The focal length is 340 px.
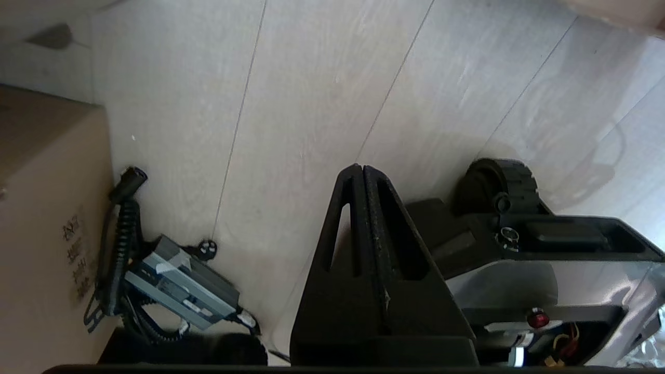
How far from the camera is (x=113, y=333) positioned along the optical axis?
770 mm

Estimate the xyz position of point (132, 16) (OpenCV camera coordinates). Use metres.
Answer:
(-0.262, -0.232, 0.442)

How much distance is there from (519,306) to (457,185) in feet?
0.852

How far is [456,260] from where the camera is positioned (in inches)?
15.83

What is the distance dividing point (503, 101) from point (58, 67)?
669 mm

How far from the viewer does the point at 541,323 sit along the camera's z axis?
1.502 ft

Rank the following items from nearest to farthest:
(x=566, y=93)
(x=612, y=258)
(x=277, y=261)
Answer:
(x=612, y=258), (x=566, y=93), (x=277, y=261)

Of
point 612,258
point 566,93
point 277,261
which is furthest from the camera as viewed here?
point 277,261

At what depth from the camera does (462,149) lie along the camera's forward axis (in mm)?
600

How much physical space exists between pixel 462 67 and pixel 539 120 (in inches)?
7.08

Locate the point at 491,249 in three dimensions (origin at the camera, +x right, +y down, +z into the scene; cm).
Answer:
(18.5, 6.6, 38.8)

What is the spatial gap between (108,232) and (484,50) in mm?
694

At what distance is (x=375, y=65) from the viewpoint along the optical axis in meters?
0.503

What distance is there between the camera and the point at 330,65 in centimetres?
49.8

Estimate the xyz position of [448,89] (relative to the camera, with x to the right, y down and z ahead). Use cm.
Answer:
(18.4, -16.2, 53.2)

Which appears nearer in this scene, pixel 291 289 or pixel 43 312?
pixel 43 312

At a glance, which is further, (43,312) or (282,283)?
(282,283)

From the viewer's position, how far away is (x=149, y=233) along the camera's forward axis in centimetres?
67.6

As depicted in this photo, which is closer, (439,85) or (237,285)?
(439,85)

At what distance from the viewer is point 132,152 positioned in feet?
1.848

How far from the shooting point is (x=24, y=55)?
0.461 meters

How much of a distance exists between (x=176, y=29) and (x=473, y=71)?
433mm

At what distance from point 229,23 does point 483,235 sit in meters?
0.429
